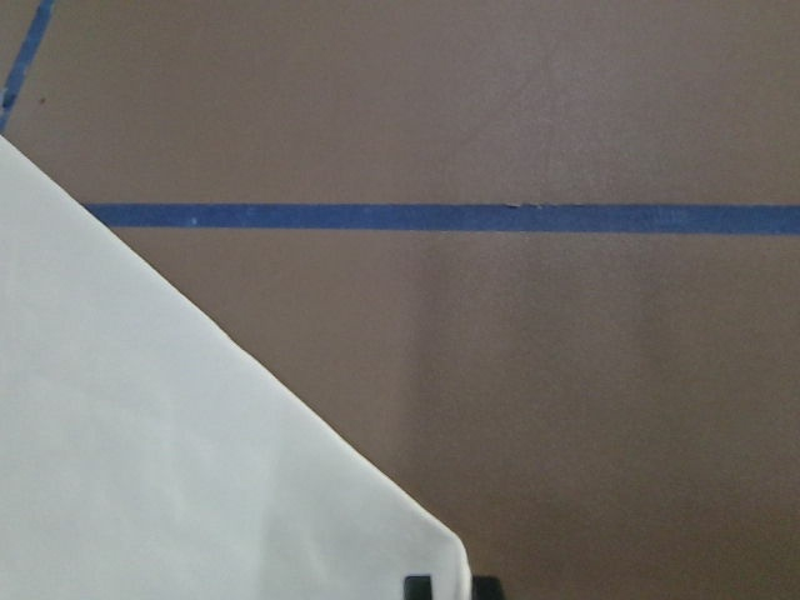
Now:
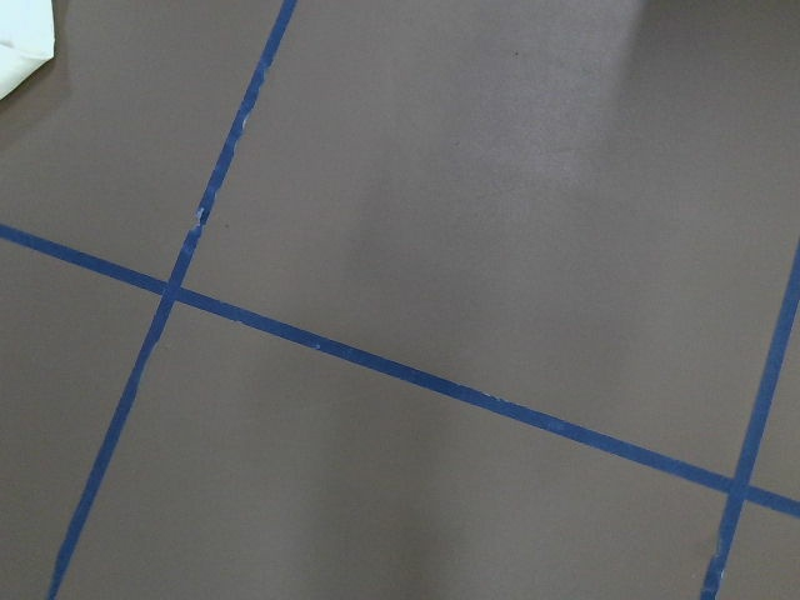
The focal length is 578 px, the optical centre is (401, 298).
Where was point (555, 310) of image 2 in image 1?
[595, 44]
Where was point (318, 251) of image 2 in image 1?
[179, 89]
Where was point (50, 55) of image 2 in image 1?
out of view
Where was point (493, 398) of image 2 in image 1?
[528, 210]
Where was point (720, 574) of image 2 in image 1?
out of view
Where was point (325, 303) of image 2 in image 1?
[199, 154]
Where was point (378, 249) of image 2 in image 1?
[273, 56]
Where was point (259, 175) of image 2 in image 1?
[86, 27]
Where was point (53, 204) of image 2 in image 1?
out of view
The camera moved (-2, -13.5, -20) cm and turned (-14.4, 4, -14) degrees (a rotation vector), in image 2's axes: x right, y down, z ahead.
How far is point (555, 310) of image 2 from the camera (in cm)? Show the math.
Same point in image 1: (595, 44)
Lens distortion: small
Without the rotation = (595, 44) rotated by (14.4, -4, 14) degrees = (657, -83)
Disparity in y = -83 - 310 = -393 px
Pixels from centre = -83 - 298 = -381 px
Depth = (focal length × move down - pixels from centre × move ahead) / disparity = (578 × (-13.5) - (-381) × (-20)) / (-393) = (-7803 - 7620) / (-393) = -15423 / (-393) = 39.2 cm
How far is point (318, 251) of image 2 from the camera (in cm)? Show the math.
Same point in image 1: (179, 89)
Lens distortion: small
Without the rotation = (179, 89) rotated by (14.4, -4, 14) degrees = (181, -170)
Disparity in y = -170 - 251 = -421 px
Pixels from centre = -170 - 298 = -468 px
Depth = (focal length × move down - pixels from centre × move ahead) / disparity = (578 × (-13.5) - (-468) × (-20)) / (-421) = (-7803 - 9360) / (-421) = -17163 / (-421) = 40.8 cm
